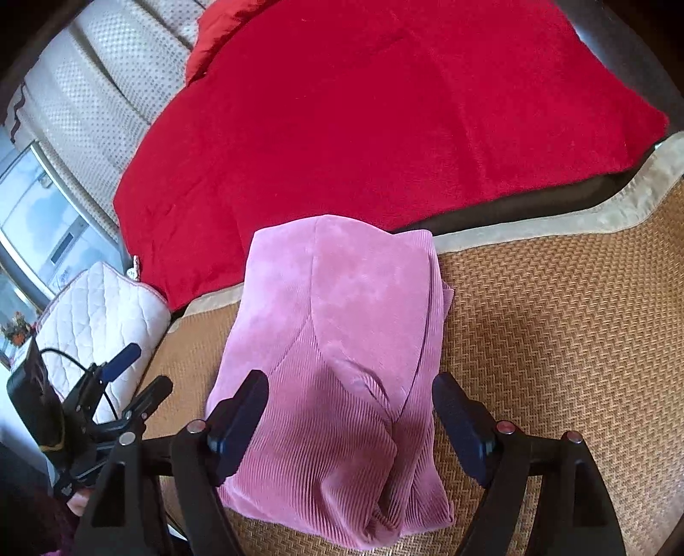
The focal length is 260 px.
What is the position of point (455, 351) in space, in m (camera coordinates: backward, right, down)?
(-0.219, 0.099, 0.047)

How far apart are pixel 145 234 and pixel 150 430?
59.5 cm

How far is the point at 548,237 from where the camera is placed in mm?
240

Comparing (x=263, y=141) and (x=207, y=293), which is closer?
(x=263, y=141)

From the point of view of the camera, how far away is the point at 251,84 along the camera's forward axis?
0.36 meters

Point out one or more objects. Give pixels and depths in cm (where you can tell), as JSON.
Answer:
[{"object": "pink garment", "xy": [342, 342], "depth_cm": 19.6}, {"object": "white quilted cushion", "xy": [102, 312]}]

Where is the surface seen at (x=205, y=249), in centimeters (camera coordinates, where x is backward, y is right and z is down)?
(-55.3, -33.0, -11.8)

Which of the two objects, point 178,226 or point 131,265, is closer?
point 178,226

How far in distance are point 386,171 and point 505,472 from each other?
0.39 metres

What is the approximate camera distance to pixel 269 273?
0.28 metres

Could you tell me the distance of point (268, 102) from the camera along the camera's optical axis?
0.38 meters

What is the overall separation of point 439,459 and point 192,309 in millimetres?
623

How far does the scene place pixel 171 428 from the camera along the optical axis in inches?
13.62

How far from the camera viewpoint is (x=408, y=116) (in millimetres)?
311

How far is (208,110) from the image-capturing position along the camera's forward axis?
1.358 feet

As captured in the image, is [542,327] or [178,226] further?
[178,226]

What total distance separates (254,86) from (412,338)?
527mm

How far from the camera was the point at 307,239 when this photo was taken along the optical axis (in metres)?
0.27
